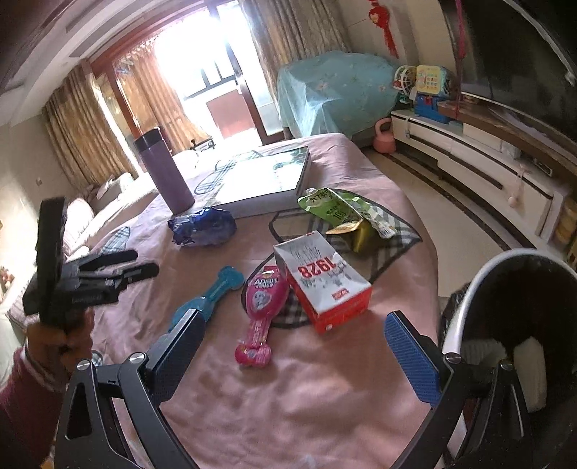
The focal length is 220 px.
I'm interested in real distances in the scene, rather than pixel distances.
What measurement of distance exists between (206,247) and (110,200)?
7.687 ft

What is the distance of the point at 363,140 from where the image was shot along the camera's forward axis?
1407 mm

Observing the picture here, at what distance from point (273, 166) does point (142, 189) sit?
151.3cm

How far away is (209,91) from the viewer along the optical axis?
2806mm

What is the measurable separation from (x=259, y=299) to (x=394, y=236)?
0.147m

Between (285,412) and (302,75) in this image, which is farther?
(302,75)

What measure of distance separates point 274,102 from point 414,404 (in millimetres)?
2412

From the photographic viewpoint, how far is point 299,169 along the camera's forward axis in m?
0.339

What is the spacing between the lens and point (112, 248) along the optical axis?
0.444 meters

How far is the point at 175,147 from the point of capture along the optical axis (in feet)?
10.250

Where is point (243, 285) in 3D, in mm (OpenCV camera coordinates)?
(-54, 41, 238)

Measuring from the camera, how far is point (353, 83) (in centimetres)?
118.0

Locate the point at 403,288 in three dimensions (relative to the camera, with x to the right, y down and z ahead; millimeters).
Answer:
(92, 34, 167)

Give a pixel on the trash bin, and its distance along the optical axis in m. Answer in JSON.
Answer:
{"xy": [471, 290], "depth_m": 0.119}

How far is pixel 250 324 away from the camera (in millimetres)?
193

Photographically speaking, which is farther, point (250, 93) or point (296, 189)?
point (250, 93)

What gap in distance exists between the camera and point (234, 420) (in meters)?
0.133

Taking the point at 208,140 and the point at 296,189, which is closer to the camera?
the point at 296,189
